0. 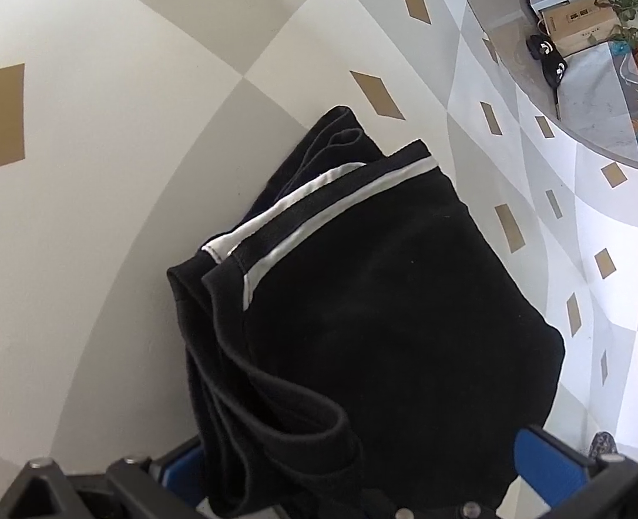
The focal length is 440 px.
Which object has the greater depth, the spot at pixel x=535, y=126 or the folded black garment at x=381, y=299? the spot at pixel x=535, y=126
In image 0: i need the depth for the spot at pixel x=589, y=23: 60.7 inches
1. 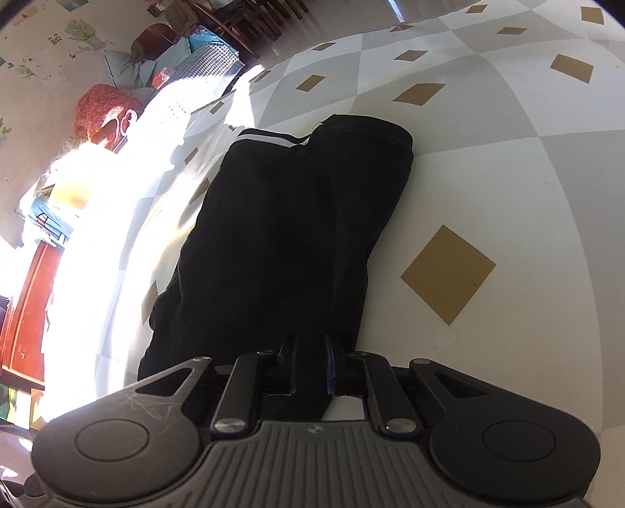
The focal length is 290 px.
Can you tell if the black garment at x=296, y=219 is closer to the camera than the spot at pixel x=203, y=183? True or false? true
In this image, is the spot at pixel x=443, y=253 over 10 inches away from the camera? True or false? false
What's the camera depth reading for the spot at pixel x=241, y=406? 2.5 inches
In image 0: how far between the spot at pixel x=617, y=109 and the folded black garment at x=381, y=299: 71.5 inches
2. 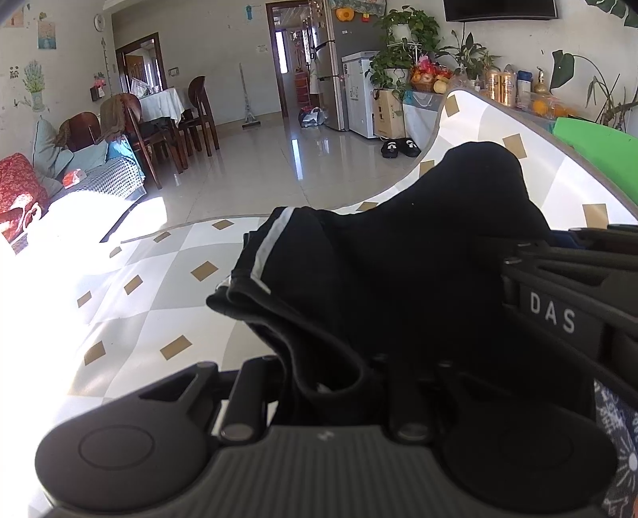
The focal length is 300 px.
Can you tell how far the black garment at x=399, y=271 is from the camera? 6.6 inches
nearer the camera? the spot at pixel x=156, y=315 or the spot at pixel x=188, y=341 the spot at pixel x=188, y=341
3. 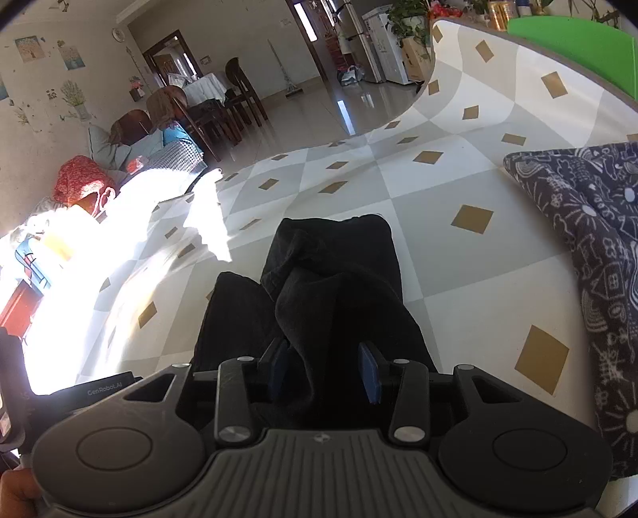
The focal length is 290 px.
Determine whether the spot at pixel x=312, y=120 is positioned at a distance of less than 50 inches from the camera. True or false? false
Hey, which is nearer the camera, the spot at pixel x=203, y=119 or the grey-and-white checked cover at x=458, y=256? the grey-and-white checked cover at x=458, y=256
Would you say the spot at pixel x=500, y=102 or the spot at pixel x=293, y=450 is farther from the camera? the spot at pixel x=500, y=102
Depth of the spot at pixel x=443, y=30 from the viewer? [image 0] 17.1 inches
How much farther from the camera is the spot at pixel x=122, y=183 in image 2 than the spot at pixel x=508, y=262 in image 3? 49.1 inches
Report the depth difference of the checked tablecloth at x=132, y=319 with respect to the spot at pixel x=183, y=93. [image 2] -67.8 inches
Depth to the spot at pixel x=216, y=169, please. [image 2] 85.4 inches
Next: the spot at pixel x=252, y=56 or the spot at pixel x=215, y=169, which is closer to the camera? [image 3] the spot at pixel x=215, y=169
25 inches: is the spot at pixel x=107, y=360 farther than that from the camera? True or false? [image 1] false
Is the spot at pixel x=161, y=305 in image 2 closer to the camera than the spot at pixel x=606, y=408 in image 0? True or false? true
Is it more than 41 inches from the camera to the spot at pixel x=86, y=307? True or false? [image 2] false
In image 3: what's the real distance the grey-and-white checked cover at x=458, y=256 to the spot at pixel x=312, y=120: 99.5 inches
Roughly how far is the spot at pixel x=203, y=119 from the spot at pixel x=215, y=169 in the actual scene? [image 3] 21.6 inches
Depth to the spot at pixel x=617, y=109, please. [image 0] 55.2 inches
